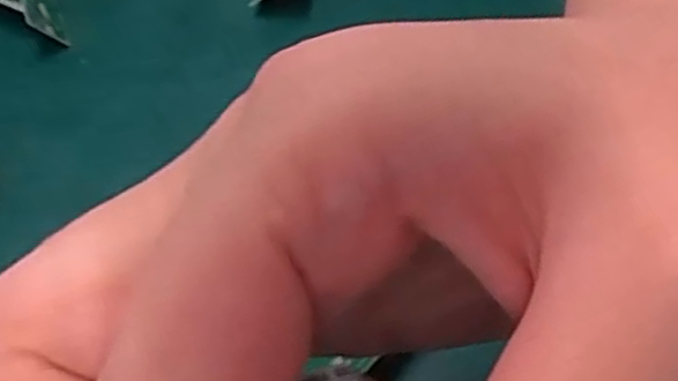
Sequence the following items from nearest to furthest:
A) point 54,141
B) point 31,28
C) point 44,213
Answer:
point 44,213 < point 54,141 < point 31,28

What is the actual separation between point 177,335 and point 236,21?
0.814 feet

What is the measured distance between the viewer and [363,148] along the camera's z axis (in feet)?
0.285

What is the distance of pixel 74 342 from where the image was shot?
0.102 meters

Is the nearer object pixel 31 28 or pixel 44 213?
pixel 44 213

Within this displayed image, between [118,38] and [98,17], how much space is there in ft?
0.059

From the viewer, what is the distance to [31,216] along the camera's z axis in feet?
0.772

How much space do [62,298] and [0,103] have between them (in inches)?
7.73

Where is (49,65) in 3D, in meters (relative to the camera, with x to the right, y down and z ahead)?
(-0.102, -0.045, 0.298)

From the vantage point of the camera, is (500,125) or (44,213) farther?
(44,213)

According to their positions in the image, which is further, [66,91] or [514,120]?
[66,91]

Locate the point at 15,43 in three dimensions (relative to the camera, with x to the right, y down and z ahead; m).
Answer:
(-0.117, -0.054, 0.309)

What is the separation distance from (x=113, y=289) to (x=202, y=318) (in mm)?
21

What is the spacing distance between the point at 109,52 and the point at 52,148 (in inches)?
2.18

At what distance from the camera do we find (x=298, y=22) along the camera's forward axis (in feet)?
1.053

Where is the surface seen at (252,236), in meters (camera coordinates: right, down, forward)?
(-0.009, 0.005, 0.086)

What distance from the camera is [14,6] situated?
0.321 meters

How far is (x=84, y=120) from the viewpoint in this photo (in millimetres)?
272

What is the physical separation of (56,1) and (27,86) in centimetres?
5.4

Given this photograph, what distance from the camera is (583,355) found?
0.263ft

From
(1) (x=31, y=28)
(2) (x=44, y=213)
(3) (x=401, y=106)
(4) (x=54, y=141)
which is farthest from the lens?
(1) (x=31, y=28)

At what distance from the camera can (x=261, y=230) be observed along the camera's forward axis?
0.086 meters

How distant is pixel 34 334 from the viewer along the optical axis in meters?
0.103
